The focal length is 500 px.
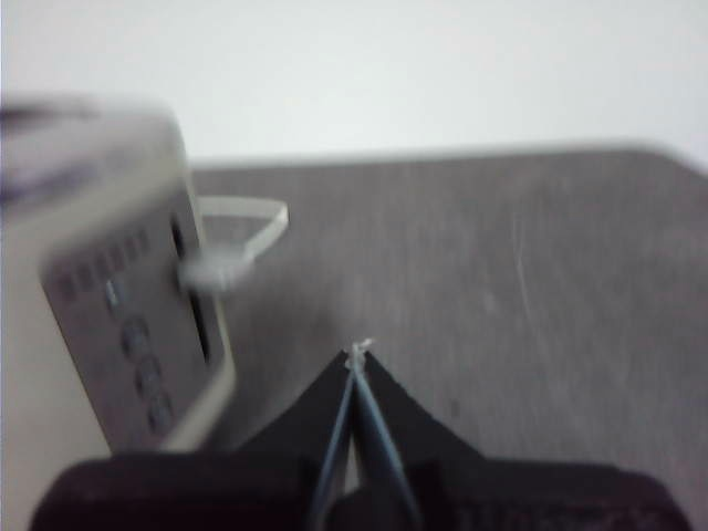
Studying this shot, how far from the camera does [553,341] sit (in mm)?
353

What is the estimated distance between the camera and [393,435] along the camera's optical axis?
0.087 meters

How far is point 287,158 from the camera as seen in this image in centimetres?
76.8

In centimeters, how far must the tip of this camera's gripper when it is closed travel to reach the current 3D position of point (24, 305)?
10.6

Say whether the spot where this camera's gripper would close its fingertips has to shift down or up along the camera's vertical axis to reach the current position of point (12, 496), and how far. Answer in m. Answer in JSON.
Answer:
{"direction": "down", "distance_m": 0.047}

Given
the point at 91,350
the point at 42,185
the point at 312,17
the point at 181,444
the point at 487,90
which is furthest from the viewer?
the point at 487,90

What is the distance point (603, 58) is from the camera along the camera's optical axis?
0.702m

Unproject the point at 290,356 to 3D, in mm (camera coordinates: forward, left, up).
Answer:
(352, 51, -66)

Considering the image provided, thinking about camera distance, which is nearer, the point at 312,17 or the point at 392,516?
the point at 392,516

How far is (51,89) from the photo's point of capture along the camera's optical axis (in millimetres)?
717

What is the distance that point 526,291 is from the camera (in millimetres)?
411

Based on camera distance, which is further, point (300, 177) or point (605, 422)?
point (300, 177)

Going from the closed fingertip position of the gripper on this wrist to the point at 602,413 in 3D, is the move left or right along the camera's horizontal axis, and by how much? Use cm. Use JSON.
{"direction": "right", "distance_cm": 14.0}

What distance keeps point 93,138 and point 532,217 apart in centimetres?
45.2

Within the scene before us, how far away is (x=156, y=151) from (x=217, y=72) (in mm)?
565

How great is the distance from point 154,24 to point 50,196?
24.89 inches

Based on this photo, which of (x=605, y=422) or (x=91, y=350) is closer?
(x=91, y=350)

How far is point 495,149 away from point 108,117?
63.3 centimetres

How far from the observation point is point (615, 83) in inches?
28.24

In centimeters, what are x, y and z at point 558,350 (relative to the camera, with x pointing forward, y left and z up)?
(34.4, -13.4, -5.9)

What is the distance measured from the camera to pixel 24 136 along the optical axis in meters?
0.189

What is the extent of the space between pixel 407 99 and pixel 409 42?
75 mm

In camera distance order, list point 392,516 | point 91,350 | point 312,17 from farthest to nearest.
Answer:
point 312,17 → point 91,350 → point 392,516

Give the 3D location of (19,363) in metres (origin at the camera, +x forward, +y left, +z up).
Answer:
(0.153, 0.105, -0.030)

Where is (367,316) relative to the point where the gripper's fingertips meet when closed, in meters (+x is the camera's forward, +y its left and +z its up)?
(0.256, -0.004, -0.015)

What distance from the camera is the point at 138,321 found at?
7.86 inches

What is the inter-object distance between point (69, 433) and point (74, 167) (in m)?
0.091
